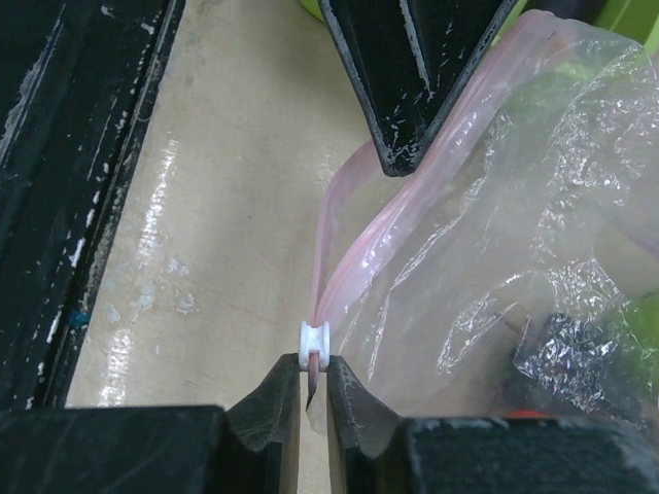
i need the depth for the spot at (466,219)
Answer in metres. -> That's 0.26 metres.
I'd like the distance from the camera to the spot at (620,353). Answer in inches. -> It's about 10 inches away.
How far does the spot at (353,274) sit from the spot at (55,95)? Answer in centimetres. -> 26 centimetres
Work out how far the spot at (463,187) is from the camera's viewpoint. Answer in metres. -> Roughly 0.26 metres.
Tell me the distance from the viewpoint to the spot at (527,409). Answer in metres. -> I'd say 0.27 metres.
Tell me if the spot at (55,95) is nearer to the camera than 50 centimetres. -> yes
